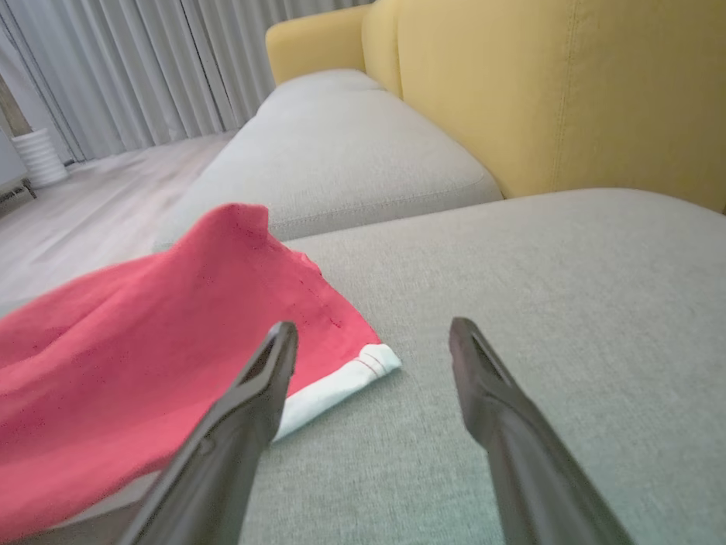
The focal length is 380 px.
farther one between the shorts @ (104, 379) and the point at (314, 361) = point at (314, 361)
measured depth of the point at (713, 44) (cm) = 43
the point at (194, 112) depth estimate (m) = 3.32
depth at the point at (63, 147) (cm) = 329
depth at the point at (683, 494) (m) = 0.14
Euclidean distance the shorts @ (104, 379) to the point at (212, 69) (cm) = 362
